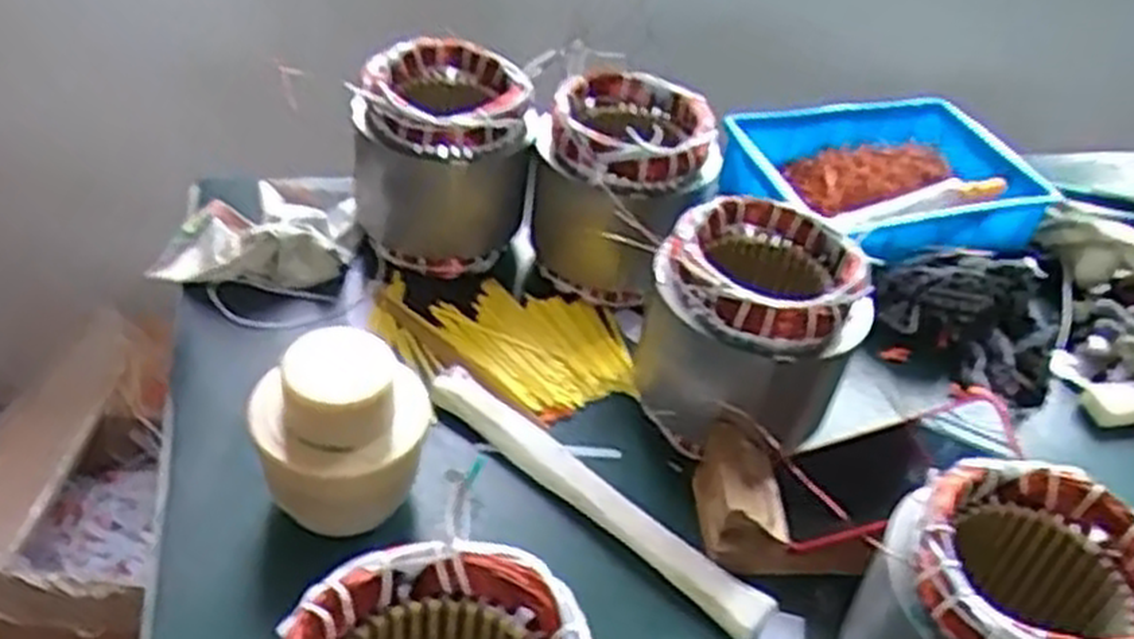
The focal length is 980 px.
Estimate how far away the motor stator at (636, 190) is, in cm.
86.6
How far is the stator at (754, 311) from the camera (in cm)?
74.3
